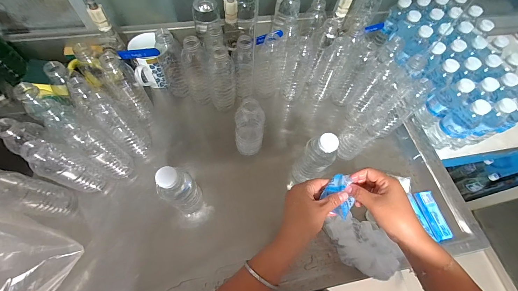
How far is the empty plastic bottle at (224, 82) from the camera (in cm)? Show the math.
Edge pixels: (219, 46), (225, 111)
Physical span ≈ 14.9 cm
Span in pixels = √((225 − 219)² + (111 − 46)²) = 65 px
Focal length ≈ 240 px
Distance = focal length × physical span / span in pixels = 240 × 14.9 / 65 = 55.0 cm
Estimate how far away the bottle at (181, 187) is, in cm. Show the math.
Edge pixels: (156, 172), (203, 205)
Physical span ≈ 10.2 cm
Span in pixels = √((203 − 156)² + (205 − 172)²) = 57 px
Distance = focal length × physical span / span in pixels = 240 × 10.2 / 57 = 42.9 cm
